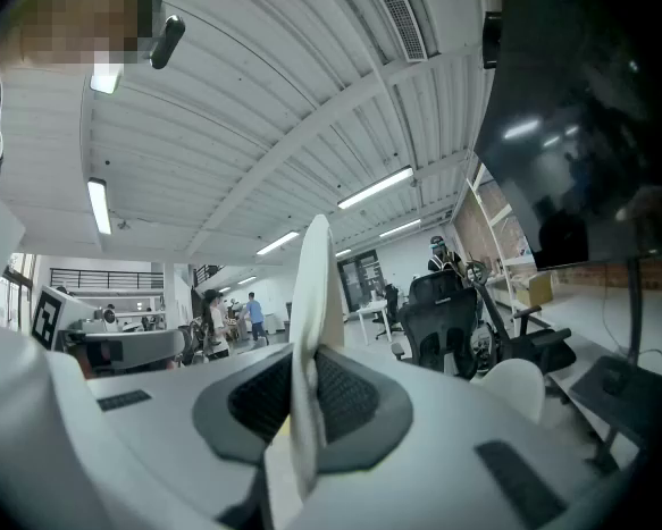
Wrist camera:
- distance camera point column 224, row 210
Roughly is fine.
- 221 centimeters.
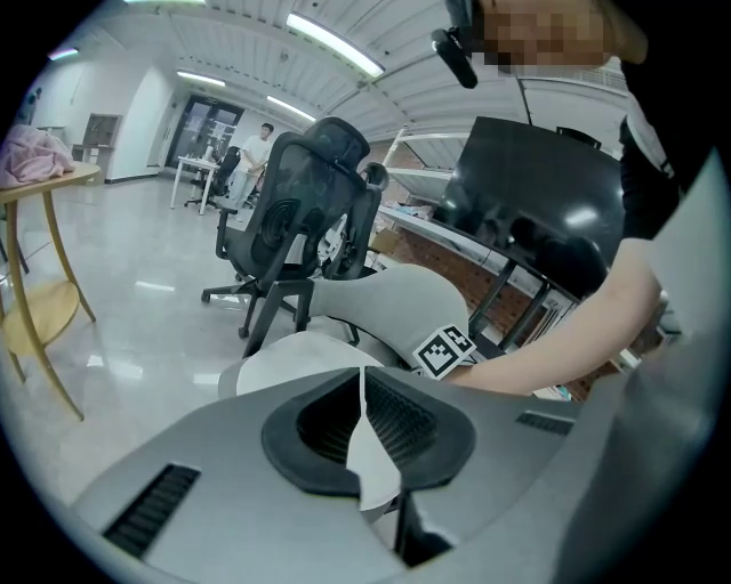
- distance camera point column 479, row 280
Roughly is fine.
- 144 centimeters.
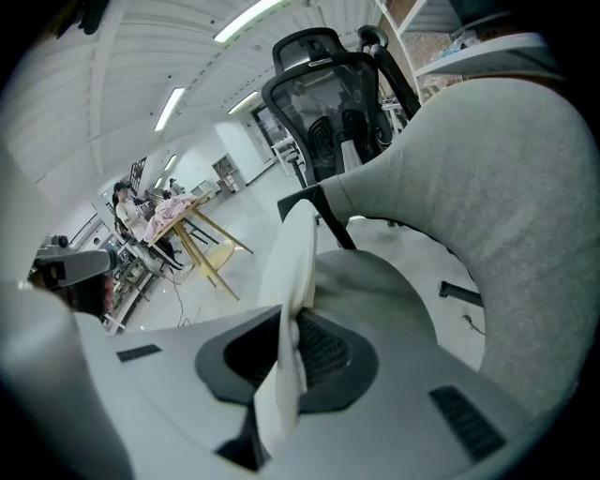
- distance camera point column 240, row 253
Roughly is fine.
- 152 centimeters.
